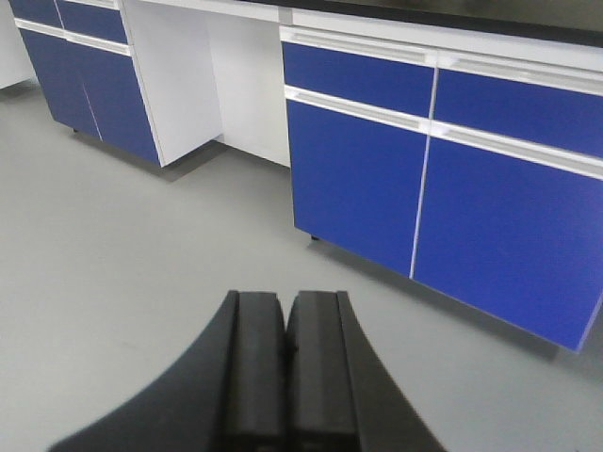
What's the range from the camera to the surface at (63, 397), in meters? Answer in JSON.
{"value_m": 1.063}
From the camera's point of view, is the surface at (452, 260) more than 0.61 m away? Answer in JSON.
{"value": true}
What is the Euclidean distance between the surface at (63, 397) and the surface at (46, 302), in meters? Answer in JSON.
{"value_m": 0.349}
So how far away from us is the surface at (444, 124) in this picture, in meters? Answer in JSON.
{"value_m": 0.893}
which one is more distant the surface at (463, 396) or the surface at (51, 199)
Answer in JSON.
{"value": "surface at (51, 199)"}
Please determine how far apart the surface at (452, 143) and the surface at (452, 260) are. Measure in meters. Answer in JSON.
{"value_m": 0.278}
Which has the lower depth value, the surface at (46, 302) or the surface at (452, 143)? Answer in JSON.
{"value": "surface at (452, 143)"}
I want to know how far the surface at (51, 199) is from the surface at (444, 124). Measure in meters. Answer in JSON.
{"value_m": 1.522}
